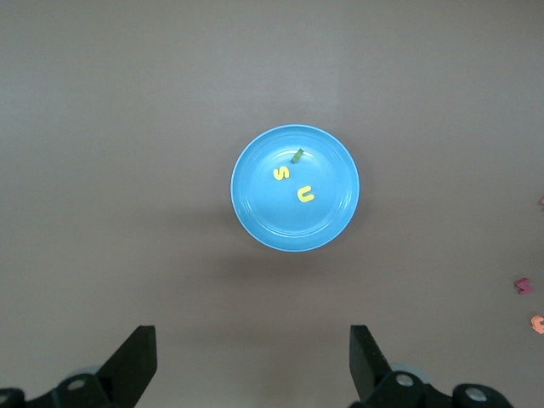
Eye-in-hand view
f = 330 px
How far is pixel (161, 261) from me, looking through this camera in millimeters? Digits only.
555
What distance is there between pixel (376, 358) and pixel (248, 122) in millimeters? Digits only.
444
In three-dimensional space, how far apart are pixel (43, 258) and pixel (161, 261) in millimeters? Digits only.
201
